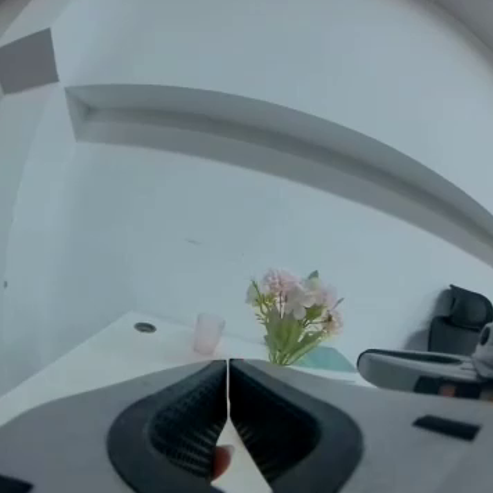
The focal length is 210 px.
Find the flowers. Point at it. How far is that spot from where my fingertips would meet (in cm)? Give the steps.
Where the fingertips would meet: pixel (237, 349), depth ≈ 11.0 cm
Flowers: pixel (295, 305), depth ≈ 26.4 cm
Forward = object depth - fingertip depth = 26.4 - 11.0 = 15.4 cm
Right of the fingertips ≈ 8.8 cm
Down from the fingertips ≈ 1.6 cm
Total distance = sqrt(forward^2 + right^2 + down^2) = sqrt(15.4^2 + 8.8^2 + 1.6^2) = 17.8 cm
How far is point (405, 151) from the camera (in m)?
0.495
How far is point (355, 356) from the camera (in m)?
0.677
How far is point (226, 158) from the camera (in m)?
0.671
